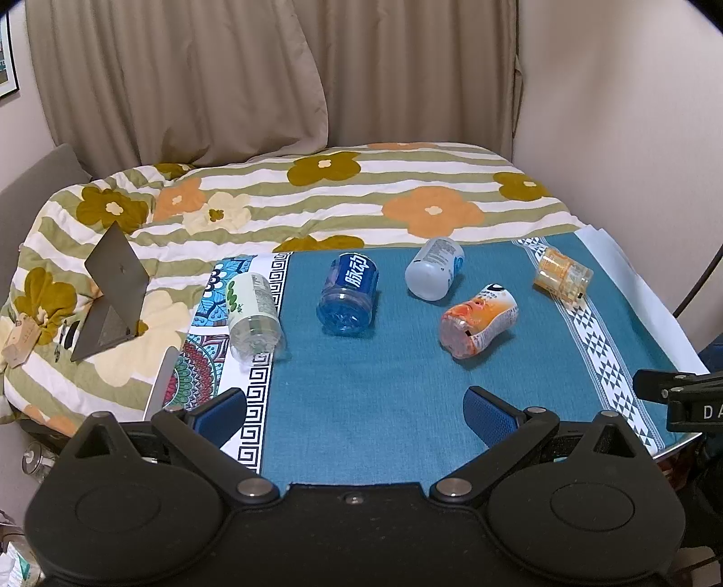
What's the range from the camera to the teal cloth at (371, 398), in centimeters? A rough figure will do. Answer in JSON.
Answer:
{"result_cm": 35}
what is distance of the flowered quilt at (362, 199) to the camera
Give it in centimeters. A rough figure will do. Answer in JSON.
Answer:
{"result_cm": 99}
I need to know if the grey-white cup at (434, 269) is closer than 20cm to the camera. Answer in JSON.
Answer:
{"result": false}
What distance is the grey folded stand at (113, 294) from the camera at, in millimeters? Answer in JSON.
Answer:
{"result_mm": 614}
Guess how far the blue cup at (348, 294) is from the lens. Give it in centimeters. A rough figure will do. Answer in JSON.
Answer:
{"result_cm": 38}
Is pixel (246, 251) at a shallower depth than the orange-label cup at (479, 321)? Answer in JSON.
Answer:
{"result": false}
